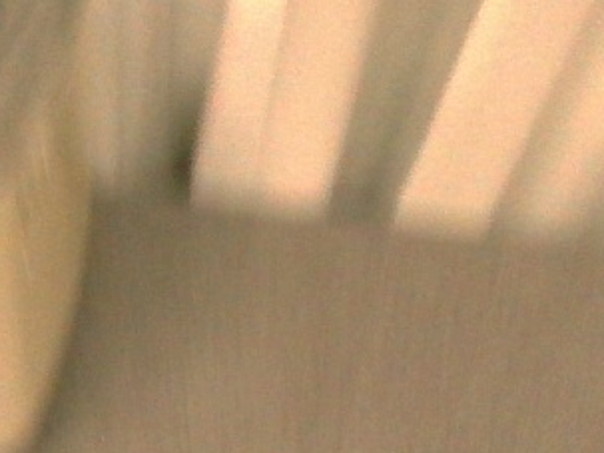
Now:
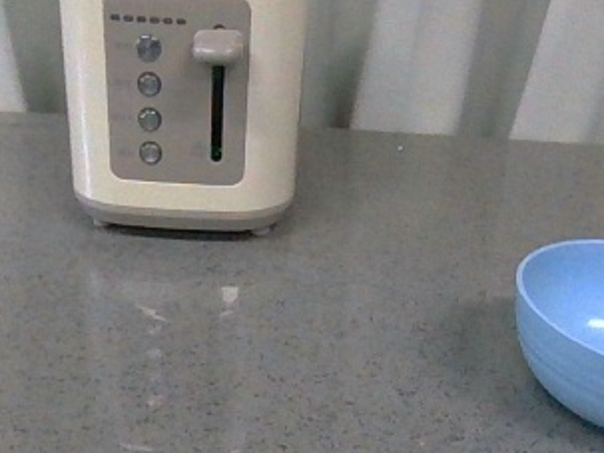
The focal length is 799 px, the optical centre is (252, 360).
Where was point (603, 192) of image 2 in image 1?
[483, 345]
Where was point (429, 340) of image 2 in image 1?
out of view
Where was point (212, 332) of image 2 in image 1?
out of view
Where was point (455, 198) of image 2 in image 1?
[288, 361]
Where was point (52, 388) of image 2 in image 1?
out of view
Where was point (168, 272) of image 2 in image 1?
out of view
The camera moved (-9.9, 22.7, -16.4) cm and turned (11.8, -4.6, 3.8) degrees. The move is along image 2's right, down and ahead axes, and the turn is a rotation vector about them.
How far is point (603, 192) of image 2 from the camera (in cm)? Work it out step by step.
Same point in image 1: (483, 345)
Lens distortion: small
Corrected for the turn = (483, 345) rotated by (-11.8, 4.6, -3.8) degrees = (563, 495)
Shift in y = 495 − 192 = 303 px
Pixels from centre = 495 − 360 = 135 px
Depth = (focal length × move down − pixels from centre × move ahead) ÷ shift = (799 × 22.7 − 135 × (-16.4)) ÷ 303 = (18137.3 − (-2214)) ÷ 303 = 20351.3 ÷ 303 = 67.2 cm
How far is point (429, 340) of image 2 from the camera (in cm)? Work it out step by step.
Same point in image 1: out of view, so can't triangulate
Estimated depth ≈ 44.1 cm
